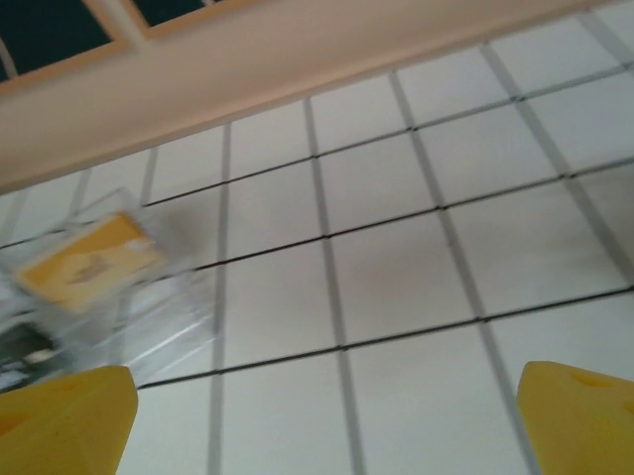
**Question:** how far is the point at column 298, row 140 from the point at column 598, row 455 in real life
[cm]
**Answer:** Roughly 38.7 cm

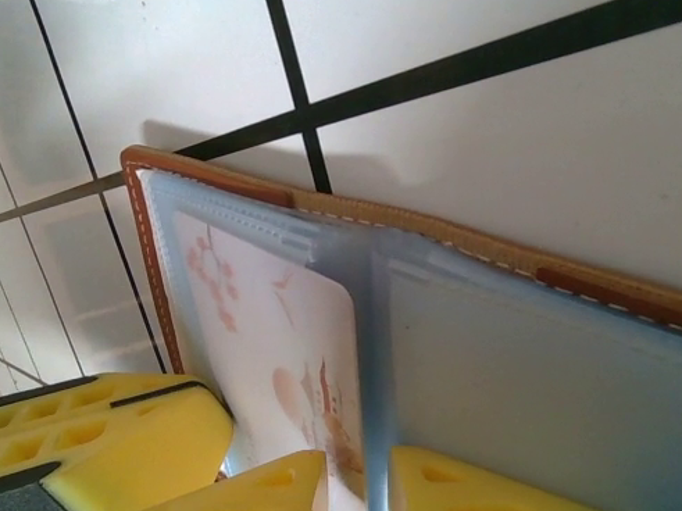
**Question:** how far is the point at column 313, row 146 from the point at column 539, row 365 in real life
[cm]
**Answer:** Roughly 5.1 cm

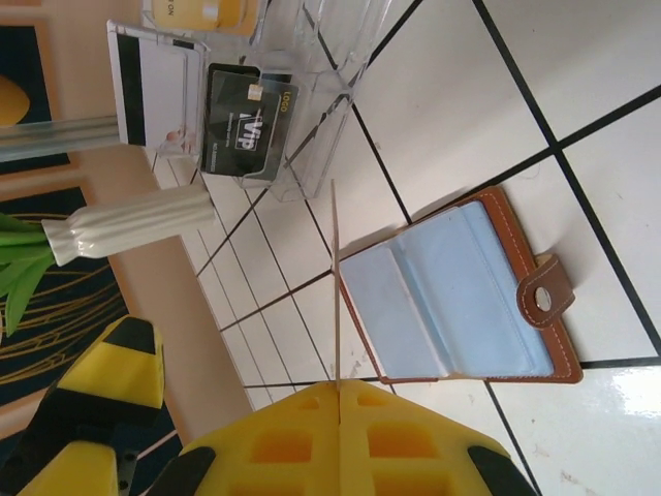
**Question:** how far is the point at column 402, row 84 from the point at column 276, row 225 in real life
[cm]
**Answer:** Roughly 21.0 cm

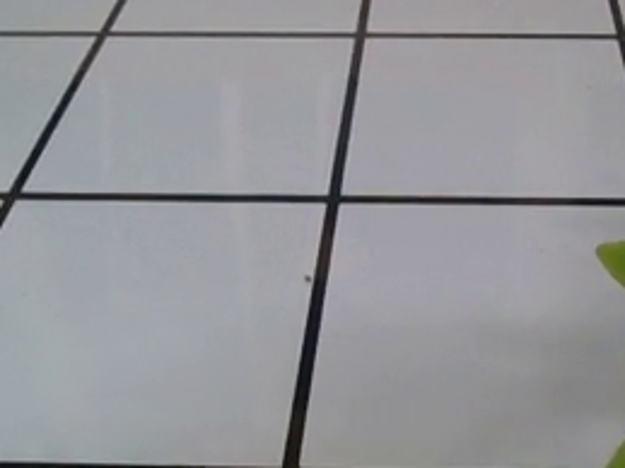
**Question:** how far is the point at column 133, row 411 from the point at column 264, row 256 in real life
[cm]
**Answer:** Roughly 6.0 cm

